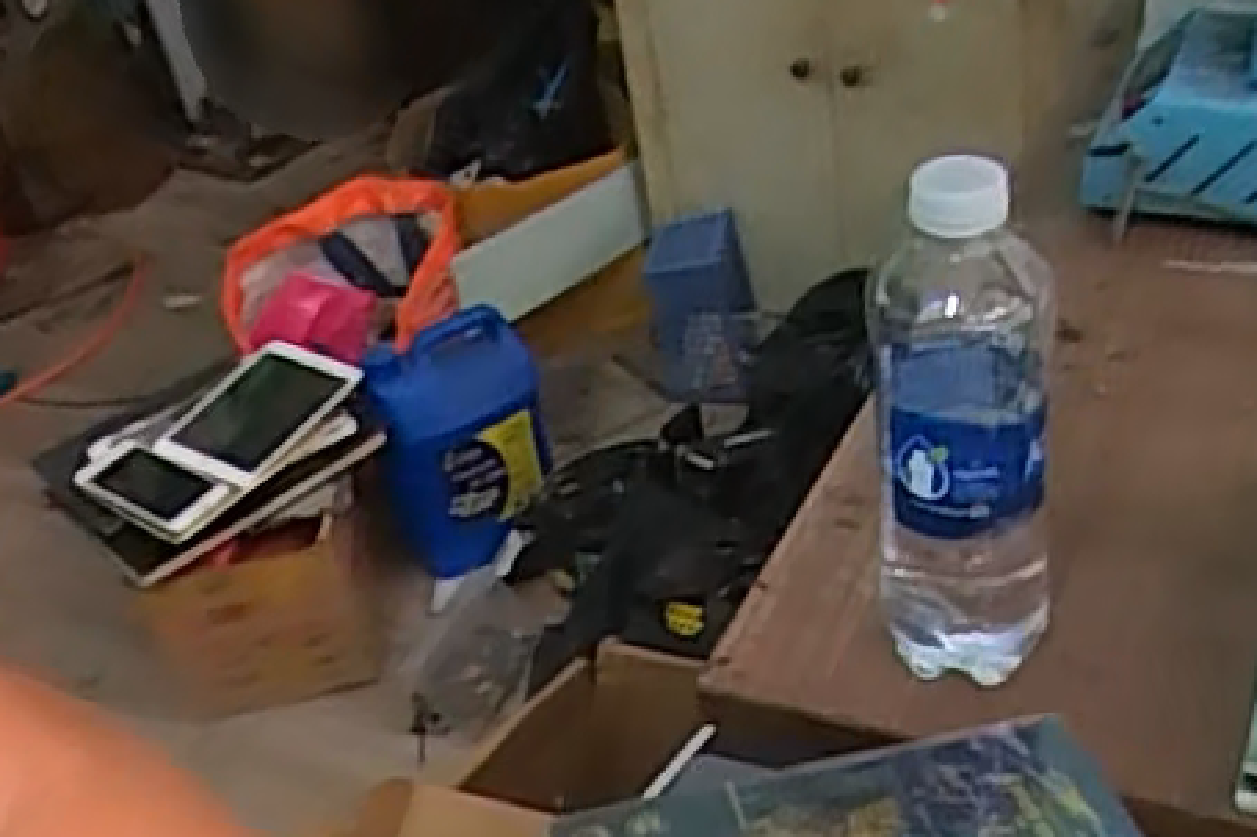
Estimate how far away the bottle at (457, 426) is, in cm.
182.7
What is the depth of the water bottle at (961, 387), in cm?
57.9
